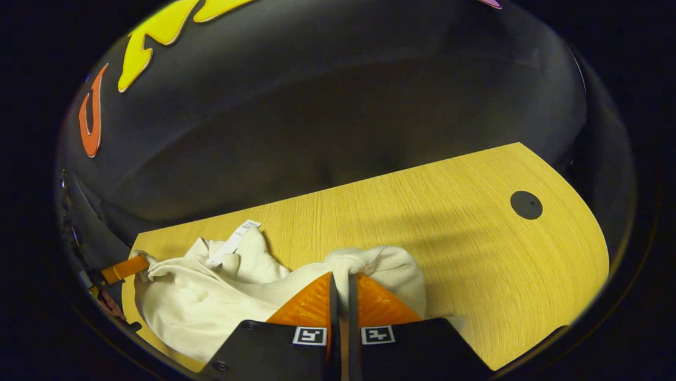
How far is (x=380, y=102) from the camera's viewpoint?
0.22 metres

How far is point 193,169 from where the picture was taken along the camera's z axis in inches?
10.74

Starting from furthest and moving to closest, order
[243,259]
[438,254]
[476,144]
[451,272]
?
1. [476,144]
2. [243,259]
3. [438,254]
4. [451,272]

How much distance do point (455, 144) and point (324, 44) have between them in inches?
10.01

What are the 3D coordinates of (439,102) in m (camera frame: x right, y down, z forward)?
(0.140, -0.139, 0.218)

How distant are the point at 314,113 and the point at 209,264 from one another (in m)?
0.28

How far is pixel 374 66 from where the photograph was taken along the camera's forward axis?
0.612 ft

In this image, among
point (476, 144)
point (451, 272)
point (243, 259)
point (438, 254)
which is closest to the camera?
point (451, 272)

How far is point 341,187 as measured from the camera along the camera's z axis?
0.962ft

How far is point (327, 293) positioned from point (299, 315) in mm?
29

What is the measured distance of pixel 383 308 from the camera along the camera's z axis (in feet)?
0.29

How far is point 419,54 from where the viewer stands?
171 millimetres

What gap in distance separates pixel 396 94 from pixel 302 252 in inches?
9.89

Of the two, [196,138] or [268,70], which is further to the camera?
[196,138]

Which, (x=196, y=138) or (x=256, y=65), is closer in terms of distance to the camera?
(x=256, y=65)

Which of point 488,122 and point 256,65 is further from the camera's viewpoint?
point 488,122

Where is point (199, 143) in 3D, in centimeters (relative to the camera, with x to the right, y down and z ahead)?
(-21.6, -8.3, 24.1)

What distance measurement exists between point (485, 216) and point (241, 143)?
0.34m

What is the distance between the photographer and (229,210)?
0.35 m

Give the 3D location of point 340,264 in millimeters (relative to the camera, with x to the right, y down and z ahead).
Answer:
(1, 62, 137)

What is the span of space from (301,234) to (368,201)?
0.10 m

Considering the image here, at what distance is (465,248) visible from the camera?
0.16 meters

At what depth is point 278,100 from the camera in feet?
0.70
